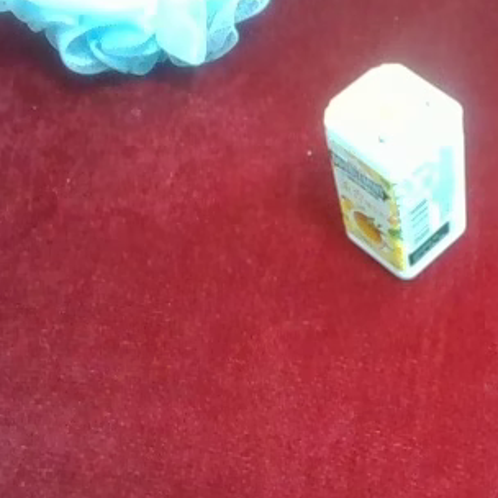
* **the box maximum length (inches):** 3
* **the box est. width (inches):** 2
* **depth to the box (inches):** 15
